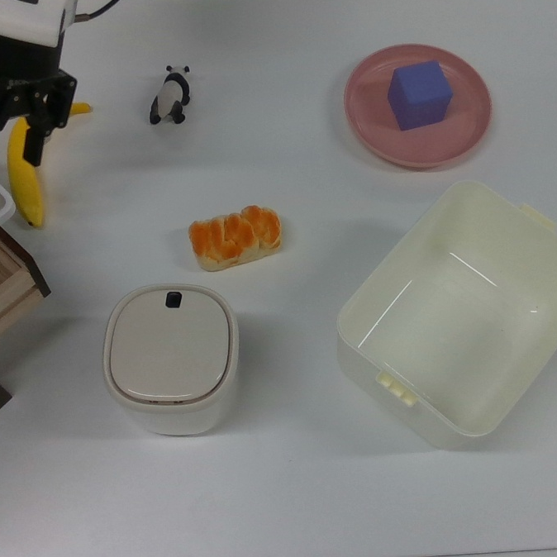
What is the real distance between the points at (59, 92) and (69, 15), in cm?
12.7
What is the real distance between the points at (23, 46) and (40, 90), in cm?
6.7
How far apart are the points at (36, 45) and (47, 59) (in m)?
0.02
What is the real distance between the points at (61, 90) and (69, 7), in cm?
12.9
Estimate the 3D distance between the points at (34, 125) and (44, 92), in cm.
4.8
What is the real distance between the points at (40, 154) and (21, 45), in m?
0.15
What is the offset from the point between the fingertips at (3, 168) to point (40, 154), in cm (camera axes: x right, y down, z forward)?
3.3, -1.7, 1.9
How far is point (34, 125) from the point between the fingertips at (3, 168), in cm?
5.6
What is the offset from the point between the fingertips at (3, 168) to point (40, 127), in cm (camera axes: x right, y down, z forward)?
4.1, -4.2, -0.6
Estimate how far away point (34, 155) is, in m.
0.80
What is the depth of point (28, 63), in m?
0.68
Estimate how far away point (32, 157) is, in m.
0.80
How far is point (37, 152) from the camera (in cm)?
79.6
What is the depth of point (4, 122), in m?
0.72
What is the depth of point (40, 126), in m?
0.78
